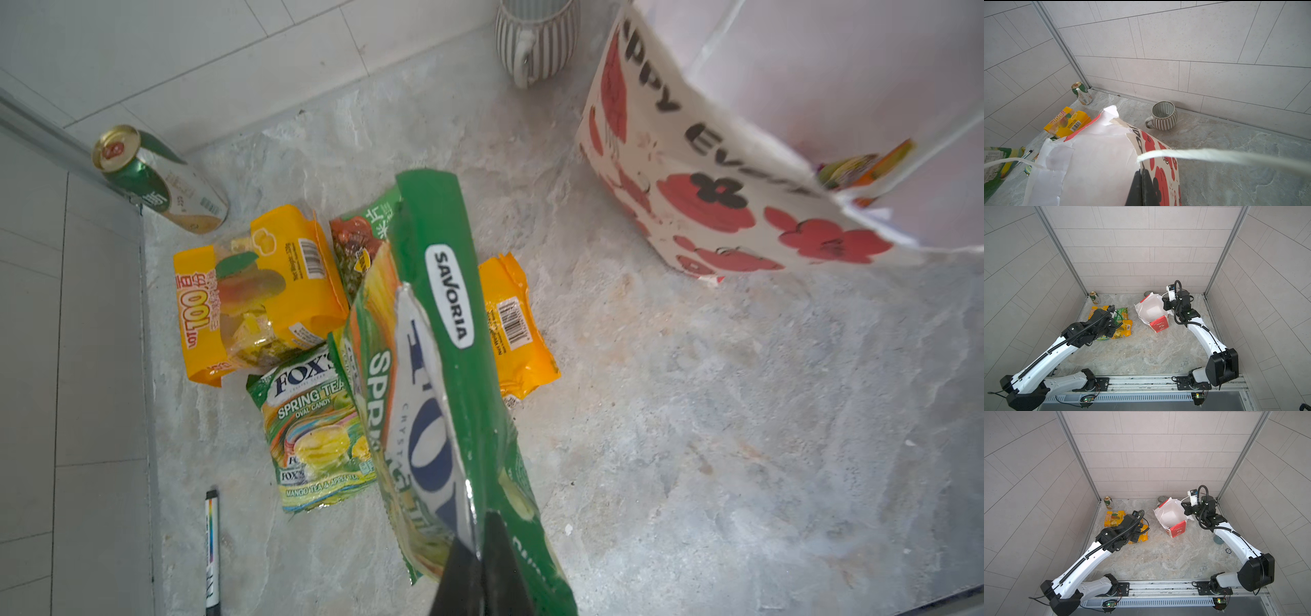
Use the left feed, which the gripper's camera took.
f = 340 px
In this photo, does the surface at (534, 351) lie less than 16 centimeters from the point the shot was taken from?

nope

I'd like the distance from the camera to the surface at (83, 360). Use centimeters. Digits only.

38.9

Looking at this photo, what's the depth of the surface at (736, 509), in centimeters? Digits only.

30.6

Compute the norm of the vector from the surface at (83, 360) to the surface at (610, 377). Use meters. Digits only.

0.582

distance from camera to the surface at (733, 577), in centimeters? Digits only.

29.5

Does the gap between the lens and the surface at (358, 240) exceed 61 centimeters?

nope

